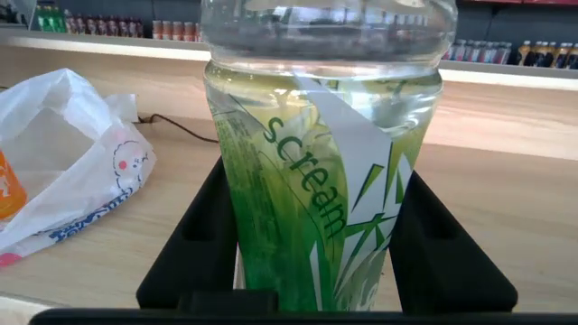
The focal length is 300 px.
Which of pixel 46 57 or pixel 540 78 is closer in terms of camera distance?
pixel 540 78

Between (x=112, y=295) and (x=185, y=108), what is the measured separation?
0.525 meters

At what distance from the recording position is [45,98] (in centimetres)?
46.7

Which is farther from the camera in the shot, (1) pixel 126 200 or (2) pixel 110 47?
(2) pixel 110 47

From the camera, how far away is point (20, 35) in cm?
62.3

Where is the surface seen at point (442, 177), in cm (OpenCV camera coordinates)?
(29.0, 2.4, 55.6)

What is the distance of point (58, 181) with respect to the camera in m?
0.350

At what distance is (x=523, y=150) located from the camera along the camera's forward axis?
656mm

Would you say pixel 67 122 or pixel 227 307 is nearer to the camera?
pixel 227 307

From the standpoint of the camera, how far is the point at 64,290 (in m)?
0.297

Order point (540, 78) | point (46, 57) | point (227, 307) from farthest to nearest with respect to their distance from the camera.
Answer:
point (46, 57) → point (540, 78) → point (227, 307)

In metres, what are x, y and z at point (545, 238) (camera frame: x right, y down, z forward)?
(0.373, 0.108, 0.427)

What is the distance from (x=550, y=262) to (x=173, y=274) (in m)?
0.499

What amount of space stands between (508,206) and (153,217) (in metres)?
0.559

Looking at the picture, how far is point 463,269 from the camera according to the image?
0.232 ft

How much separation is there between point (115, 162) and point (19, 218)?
11.7 cm

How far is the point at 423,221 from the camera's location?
0.290 ft

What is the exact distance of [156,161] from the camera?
54.1 cm

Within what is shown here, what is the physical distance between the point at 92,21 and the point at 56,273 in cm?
233.7

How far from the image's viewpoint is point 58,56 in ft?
2.347

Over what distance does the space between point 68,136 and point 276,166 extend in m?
0.542

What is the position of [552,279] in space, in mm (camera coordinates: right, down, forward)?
(323, 141, 362)

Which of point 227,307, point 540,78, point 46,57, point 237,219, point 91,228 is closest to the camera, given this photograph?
point 227,307
